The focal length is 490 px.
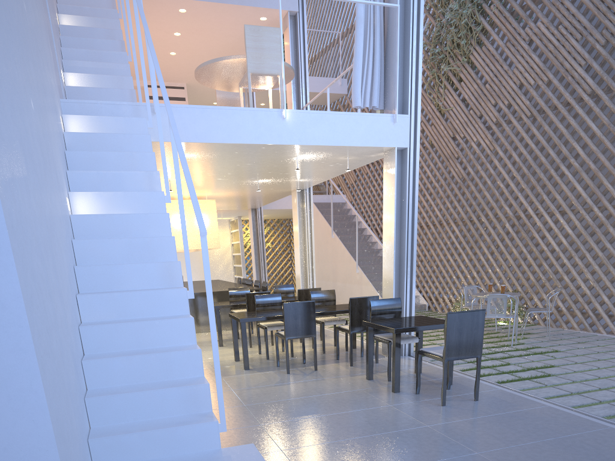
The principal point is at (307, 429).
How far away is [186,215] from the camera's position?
14.6ft

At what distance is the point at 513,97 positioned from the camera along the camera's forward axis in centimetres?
411

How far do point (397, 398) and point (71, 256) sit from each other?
1.47 meters

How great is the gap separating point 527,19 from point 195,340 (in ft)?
13.7

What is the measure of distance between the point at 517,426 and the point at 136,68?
2.72 m

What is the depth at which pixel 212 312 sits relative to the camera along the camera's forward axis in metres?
1.40

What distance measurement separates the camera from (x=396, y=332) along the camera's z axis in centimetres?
234

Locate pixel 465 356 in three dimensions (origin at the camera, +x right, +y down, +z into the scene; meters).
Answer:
(0.69, -0.32, 2.17)

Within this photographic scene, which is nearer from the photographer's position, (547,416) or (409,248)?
(547,416)

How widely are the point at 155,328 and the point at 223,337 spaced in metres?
2.79

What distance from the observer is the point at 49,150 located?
156 cm

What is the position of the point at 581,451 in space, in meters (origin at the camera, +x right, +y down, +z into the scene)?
(0.93, 0.08, 1.67)

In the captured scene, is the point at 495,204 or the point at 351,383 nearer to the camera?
the point at 351,383

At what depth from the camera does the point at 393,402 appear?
7.57ft

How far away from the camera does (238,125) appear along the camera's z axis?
255 centimetres

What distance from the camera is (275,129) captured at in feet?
8.58

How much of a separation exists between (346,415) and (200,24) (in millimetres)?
4134

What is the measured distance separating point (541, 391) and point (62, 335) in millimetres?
2072

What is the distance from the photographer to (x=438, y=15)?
15.3 ft

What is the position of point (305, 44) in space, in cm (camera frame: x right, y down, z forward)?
(-1, -326, 418)

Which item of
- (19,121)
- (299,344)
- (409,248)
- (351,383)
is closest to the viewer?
(19,121)

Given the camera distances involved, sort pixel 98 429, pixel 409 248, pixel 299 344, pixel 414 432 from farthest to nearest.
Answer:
pixel 299 344 → pixel 409 248 → pixel 414 432 → pixel 98 429

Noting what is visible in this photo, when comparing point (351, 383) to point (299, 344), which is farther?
point (299, 344)
